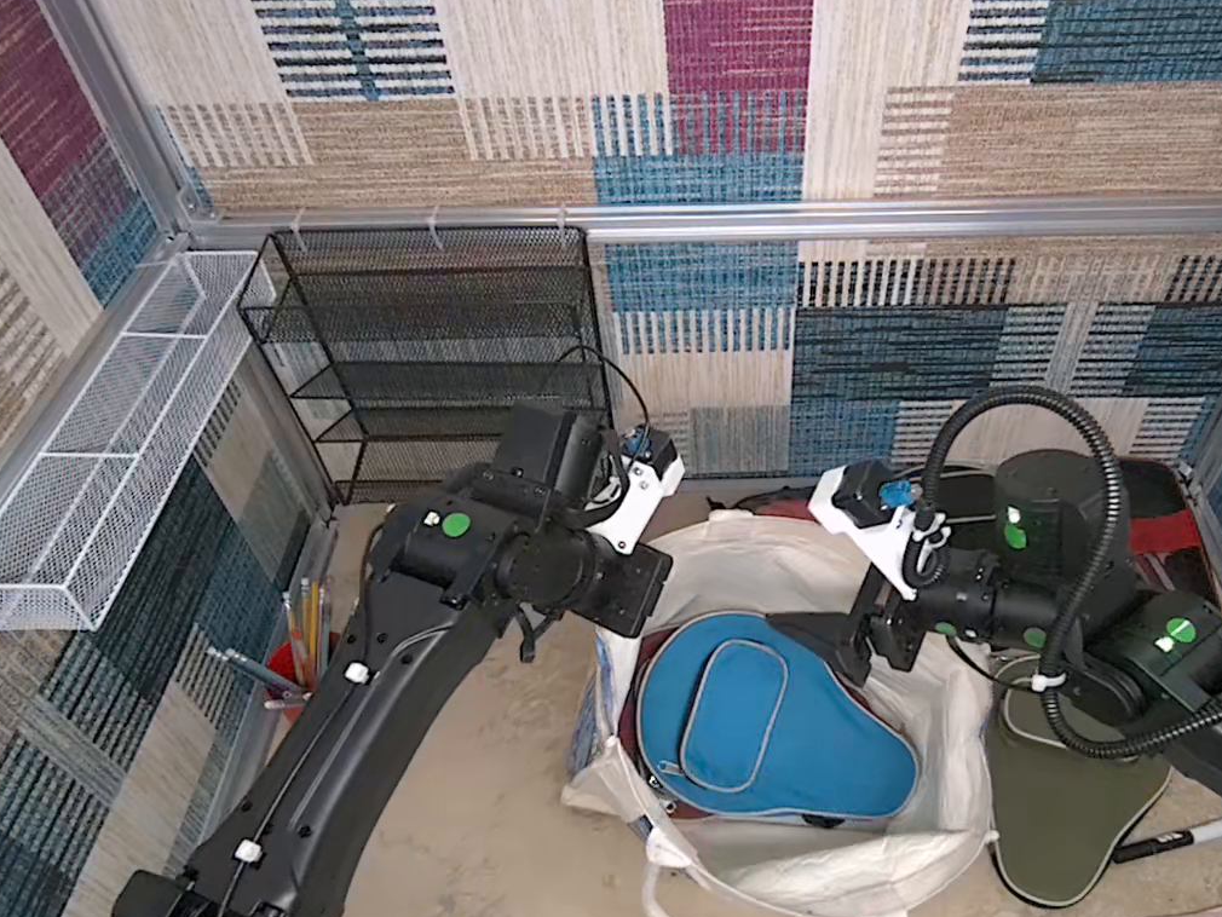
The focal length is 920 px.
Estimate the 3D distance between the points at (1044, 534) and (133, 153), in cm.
90.4
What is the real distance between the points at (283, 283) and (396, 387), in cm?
20.2
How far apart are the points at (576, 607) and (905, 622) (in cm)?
22.4
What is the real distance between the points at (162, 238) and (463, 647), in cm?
73.3
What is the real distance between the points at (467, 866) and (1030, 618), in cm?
62.7
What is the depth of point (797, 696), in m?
0.892
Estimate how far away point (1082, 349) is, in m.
1.125
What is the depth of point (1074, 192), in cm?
96.6
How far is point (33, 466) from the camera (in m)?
0.712
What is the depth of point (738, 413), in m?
1.186
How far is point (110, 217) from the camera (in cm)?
85.8
